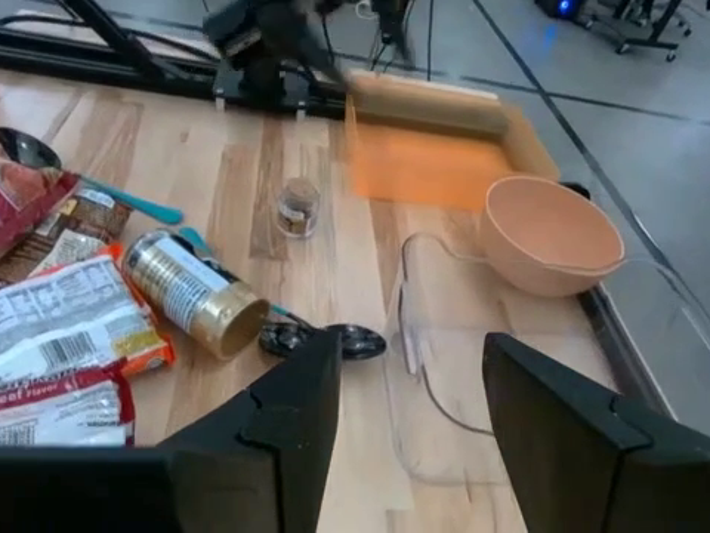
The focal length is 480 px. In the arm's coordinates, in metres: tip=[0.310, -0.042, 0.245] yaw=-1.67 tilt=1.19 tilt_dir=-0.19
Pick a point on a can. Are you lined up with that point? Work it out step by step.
Can: pixel (198, 296)
Going straight down, the gripper lands: below the image
Error right in the image ~ -0.096 m
Error up in the image ~ 0.181 m
Image right, in the arm's axes = (cos(yaw), sin(yaw)) = (cos(-1.67), sin(-1.67)) = (-0.099, -0.995)
Image up, in the arm's axes = (-sin(yaw), cos(yaw)) = (0.995, -0.099)
Move = error right * image right + error up * image up = -0.096 * (-0.099, -0.995) + 0.181 * (0.995, -0.099) = (0.190, 0.078) m
Goal = tip + move = (0.310, -0.042) + (0.190, 0.078) = (0.500, 0.036) m
Length of the move = sqrt(0.190**2 + 0.078**2) = 0.205 m
Lined up (within 0.02 m)? 0.205 >= 0.02, so no
